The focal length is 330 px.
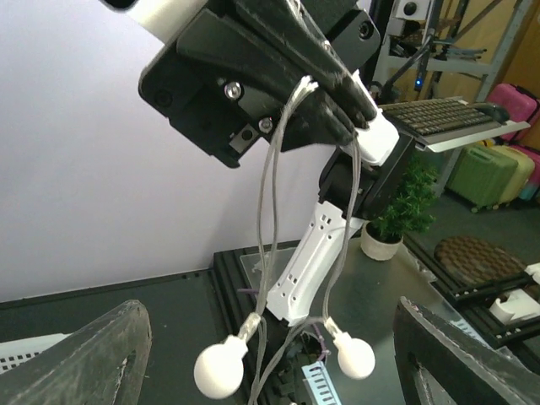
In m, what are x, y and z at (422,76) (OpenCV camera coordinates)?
(0.237, -0.202, 0.517)

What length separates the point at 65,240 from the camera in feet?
2.204

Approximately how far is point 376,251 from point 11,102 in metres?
0.816

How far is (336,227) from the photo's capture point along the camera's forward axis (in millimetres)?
460

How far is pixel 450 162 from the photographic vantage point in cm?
271.0

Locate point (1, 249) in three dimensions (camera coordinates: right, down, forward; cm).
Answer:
(-52.5, 8.7, 63.7)

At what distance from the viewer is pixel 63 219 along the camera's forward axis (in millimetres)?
646

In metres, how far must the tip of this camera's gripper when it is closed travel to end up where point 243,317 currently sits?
0.623

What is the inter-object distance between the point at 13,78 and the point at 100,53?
13.1 cm

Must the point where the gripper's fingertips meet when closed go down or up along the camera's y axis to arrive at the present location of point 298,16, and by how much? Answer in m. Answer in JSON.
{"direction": "up", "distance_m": 0.088}

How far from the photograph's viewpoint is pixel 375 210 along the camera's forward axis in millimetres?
435

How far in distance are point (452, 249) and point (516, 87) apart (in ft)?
7.529

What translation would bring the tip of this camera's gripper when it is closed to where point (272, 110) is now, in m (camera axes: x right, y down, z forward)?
(0.000, -0.073, 0.044)

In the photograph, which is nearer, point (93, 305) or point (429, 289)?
point (93, 305)

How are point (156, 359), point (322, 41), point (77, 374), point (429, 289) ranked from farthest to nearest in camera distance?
point (429, 289)
point (156, 359)
point (322, 41)
point (77, 374)

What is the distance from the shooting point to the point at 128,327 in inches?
3.21

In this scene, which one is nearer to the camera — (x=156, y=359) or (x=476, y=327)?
(x=156, y=359)

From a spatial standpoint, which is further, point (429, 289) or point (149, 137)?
point (429, 289)

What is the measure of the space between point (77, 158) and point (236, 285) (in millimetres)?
413

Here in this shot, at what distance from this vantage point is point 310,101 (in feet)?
0.276

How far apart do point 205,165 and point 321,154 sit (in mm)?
275

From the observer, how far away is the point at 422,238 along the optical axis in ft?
3.289

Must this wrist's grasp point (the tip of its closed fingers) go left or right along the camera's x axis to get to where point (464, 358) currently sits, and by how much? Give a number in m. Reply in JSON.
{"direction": "right", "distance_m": 0.036}

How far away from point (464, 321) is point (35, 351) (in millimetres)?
830

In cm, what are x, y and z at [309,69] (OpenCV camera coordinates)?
(1.0, -3.6, 8.8)

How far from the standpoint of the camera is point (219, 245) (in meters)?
0.828

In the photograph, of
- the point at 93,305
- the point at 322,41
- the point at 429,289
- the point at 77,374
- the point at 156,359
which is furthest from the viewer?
the point at 429,289
